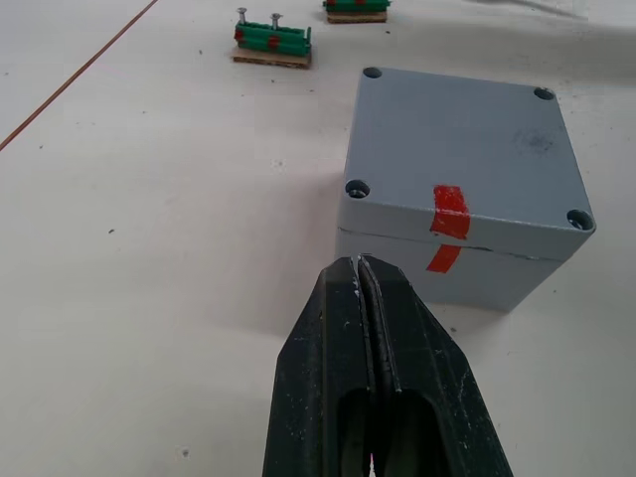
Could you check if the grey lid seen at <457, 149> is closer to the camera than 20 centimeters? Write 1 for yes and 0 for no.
1
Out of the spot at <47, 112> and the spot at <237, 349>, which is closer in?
the spot at <237, 349>
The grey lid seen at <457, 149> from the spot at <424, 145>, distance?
approximately 1.1 centimeters
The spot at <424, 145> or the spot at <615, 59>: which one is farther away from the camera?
the spot at <615, 59>
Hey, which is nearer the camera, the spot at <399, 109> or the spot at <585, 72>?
the spot at <399, 109>
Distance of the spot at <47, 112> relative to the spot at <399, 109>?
approximately 19.3 centimeters
